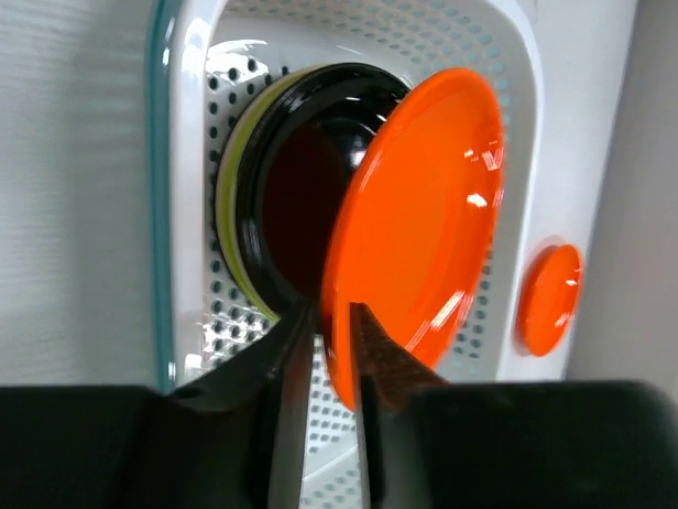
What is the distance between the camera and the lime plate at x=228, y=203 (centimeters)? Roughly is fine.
Approximately 20 centimeters
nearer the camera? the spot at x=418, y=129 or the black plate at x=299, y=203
The spot at x=418, y=129
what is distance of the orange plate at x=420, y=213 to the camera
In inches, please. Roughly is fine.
Approximately 8 inches
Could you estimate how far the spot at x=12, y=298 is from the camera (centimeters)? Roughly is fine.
Approximately 19 centimeters
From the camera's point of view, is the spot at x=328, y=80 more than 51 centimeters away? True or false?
False
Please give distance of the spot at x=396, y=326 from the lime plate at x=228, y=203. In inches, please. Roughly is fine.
Approximately 4 inches
